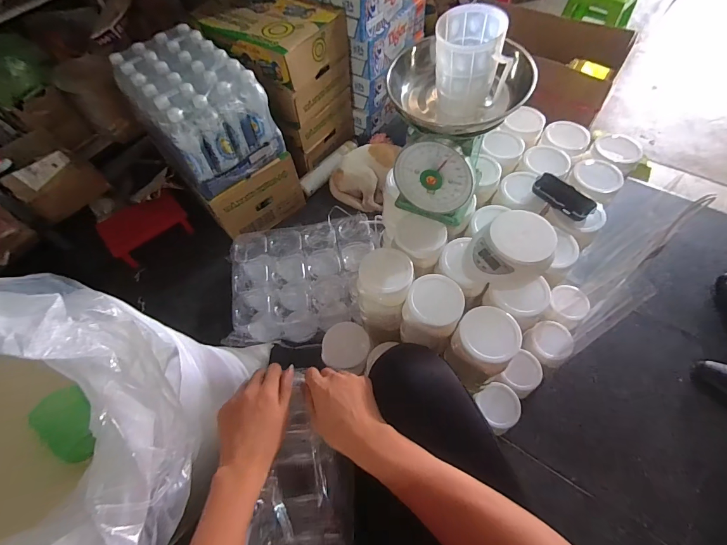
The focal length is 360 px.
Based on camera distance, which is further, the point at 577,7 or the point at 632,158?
the point at 577,7

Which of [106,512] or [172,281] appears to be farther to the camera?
[172,281]

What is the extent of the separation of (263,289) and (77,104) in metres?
0.908

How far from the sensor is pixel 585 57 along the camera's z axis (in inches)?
60.61

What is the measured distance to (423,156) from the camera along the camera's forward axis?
1.926ft

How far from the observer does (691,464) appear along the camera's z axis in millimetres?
812

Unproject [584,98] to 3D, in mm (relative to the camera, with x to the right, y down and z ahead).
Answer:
(885, -696, 1429)

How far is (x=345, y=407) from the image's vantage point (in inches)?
17.51

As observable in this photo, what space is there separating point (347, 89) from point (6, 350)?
45.96 inches

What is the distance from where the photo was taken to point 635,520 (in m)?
0.760

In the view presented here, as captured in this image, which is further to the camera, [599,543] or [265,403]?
[599,543]

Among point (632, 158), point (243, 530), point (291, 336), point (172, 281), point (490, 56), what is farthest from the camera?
point (172, 281)

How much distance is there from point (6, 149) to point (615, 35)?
7.481ft

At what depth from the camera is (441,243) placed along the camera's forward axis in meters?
0.642

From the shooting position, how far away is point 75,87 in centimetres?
114.0

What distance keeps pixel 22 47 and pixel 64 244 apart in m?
0.610

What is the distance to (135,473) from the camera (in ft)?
1.135

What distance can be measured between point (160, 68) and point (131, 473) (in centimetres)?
96.8

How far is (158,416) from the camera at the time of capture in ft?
1.233

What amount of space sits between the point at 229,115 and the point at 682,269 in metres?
1.310

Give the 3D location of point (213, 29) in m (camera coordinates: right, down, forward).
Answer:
(-0.432, -0.701, 1.029)

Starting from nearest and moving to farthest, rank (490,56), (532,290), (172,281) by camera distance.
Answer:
1. (490,56)
2. (532,290)
3. (172,281)

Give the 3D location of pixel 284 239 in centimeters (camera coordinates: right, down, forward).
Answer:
(-22.0, -9.2, 99.1)
